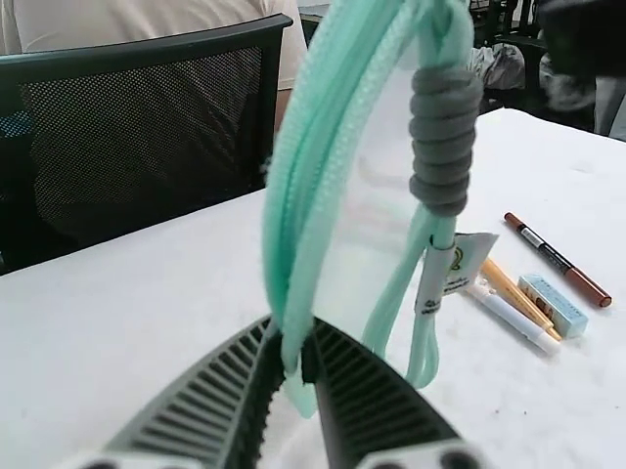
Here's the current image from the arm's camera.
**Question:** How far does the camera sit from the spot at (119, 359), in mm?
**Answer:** 363 mm

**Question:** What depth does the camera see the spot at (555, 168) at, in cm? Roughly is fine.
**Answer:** 56 cm

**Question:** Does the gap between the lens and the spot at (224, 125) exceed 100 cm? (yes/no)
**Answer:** No

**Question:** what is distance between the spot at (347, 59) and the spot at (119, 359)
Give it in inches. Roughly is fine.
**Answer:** 14 in

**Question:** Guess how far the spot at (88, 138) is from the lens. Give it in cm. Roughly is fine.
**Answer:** 63 cm

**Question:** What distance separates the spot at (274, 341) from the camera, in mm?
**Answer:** 113 mm

